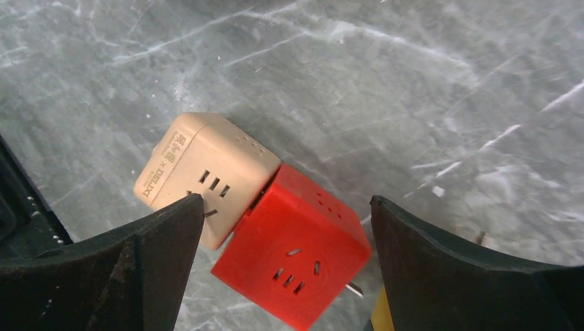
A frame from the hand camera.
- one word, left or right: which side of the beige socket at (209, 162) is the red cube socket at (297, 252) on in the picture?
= right
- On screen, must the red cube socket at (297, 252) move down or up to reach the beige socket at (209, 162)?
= up
